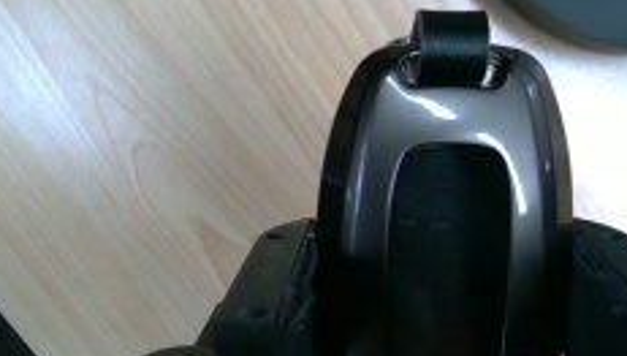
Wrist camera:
Which sits closer to the camera, the point at [93, 145] or the point at [451, 44], in this frame? The point at [451, 44].
Depth to the point at [180, 6], please. ~25 centimetres.
please estimate depth for the point at [441, 224] ~9 centimetres.
Distance of the point at [598, 6] from the lens? ~22 centimetres.
How far back from the lens is the point at [327, 311]? ~9 centimetres.
The point at [93, 145] and the point at [451, 44]: distance? ~21 centimetres.
